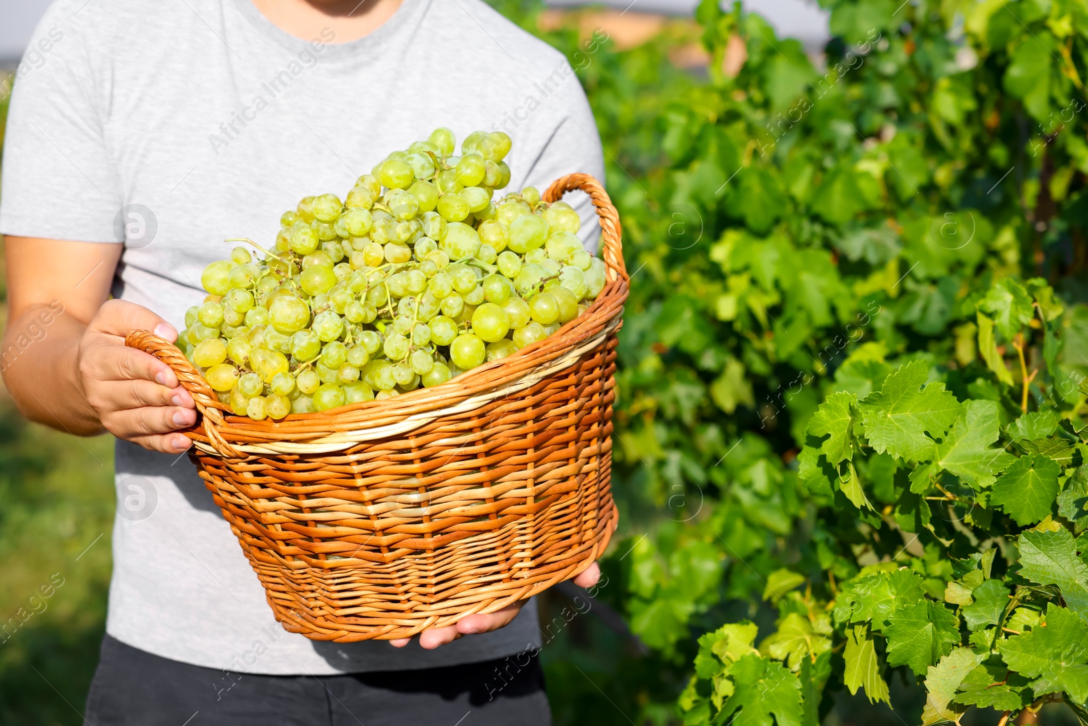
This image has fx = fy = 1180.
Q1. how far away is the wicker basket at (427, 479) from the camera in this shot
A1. 0.933 m

